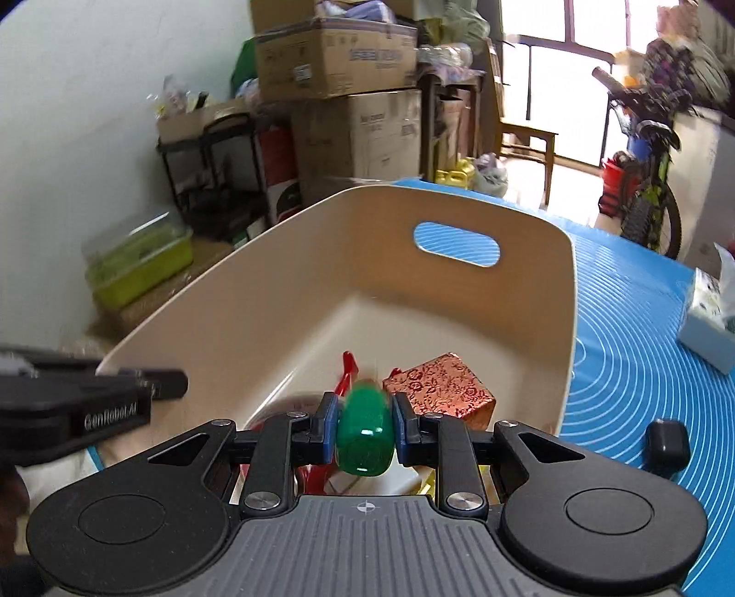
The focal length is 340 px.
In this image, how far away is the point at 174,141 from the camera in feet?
2.670

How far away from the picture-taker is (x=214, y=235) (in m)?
0.987

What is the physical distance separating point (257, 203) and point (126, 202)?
472mm

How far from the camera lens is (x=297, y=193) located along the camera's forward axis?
1097mm

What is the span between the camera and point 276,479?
0.064 metres

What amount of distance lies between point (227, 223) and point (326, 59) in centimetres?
56.2

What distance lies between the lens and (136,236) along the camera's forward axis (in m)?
0.740

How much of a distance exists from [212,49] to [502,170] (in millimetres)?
1465

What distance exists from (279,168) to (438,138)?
702 mm

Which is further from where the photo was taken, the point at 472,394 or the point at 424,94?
the point at 424,94

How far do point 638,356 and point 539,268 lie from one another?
0.522 ft

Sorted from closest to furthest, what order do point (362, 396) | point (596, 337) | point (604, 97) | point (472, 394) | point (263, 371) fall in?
point (362, 396), point (472, 394), point (263, 371), point (596, 337), point (604, 97)

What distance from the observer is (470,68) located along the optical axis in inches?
53.59

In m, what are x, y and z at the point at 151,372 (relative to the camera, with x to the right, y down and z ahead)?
(-0.118, 0.027, 0.161)

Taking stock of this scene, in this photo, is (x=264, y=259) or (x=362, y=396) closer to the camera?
(x=362, y=396)

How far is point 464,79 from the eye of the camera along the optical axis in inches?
44.23

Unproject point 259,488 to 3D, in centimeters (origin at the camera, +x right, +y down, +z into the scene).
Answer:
(-2.1, 3.3, 6.1)

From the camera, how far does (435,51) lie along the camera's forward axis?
94.8 cm

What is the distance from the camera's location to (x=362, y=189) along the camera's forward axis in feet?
0.939

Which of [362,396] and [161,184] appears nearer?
[362,396]

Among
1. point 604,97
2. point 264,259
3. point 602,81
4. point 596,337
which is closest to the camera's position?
point 264,259

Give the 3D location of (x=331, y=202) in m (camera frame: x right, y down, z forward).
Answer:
(-0.029, -0.100, 0.273)

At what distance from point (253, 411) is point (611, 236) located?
0.576 meters
